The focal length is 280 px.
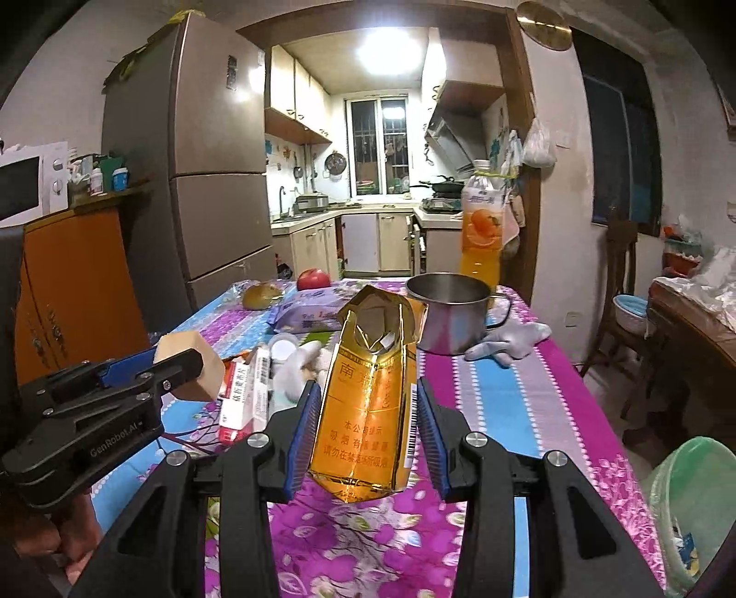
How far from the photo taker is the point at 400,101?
2.802 meters

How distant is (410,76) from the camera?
2.226 metres

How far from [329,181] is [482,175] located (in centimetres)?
317.2

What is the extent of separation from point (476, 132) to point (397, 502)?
94.22 inches

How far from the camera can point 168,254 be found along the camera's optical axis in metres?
0.766

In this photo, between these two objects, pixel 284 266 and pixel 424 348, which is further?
pixel 284 266

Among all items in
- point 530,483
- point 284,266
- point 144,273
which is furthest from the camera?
point 284,266

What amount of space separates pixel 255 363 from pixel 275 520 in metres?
0.186

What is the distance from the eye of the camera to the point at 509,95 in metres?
1.077

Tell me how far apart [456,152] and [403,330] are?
2579mm

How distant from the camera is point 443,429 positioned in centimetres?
8.2

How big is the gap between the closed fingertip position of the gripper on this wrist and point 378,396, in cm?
0.6

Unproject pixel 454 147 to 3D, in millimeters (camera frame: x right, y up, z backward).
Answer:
(760, 1478, -2105)

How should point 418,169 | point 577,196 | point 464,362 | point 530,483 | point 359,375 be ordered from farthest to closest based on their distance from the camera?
1. point 418,169
2. point 577,196
3. point 464,362
4. point 359,375
5. point 530,483

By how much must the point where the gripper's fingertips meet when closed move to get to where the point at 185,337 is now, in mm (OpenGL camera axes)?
(-123, 21, -30)

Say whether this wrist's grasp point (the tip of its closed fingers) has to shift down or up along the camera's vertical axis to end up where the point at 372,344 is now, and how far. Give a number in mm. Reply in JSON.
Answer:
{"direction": "up", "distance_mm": 21}

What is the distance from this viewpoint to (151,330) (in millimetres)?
910

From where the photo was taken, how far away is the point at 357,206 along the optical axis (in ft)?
10.457

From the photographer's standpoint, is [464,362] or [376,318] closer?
[376,318]

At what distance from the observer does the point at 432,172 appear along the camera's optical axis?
3.044m

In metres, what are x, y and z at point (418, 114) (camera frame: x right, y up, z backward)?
(0.618, 2.465, -2.816)

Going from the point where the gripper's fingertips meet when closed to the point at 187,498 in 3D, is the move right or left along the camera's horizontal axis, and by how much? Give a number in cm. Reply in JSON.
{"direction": "left", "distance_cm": 4.8}

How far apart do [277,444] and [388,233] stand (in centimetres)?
306.5

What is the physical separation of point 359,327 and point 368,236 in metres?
3.018

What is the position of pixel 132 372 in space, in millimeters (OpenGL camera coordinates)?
(-158, -39, -137)

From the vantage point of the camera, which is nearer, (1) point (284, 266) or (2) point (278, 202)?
(1) point (284, 266)

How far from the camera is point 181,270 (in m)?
0.783
